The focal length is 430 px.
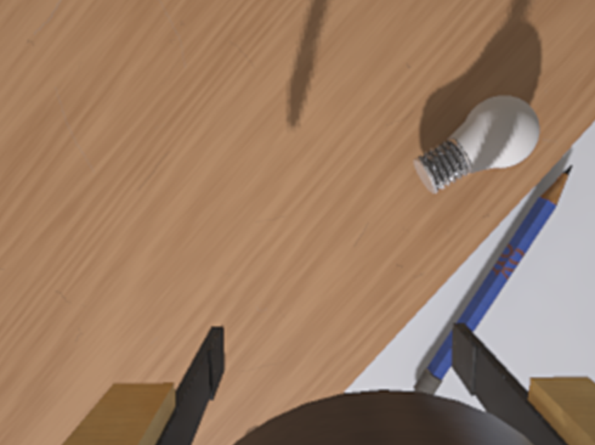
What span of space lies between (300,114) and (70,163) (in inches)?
3.99

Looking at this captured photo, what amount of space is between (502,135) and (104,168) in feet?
0.536

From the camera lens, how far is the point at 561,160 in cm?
18.4

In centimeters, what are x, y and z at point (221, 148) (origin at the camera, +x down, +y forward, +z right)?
(-3.2, 18.8, -3.2)

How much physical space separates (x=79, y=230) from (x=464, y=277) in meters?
0.173

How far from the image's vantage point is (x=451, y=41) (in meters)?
0.179

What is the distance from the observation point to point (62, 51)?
186 millimetres

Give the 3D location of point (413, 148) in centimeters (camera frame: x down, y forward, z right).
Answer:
(-3.2, 18.5, 5.1)

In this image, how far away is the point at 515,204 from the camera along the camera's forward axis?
186 mm

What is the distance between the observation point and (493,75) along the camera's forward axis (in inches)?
7.09

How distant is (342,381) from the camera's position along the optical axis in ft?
0.654

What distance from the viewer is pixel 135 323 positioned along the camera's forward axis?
199mm

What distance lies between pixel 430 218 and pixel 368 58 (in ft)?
0.243

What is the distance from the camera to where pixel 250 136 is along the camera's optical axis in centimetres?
18.7
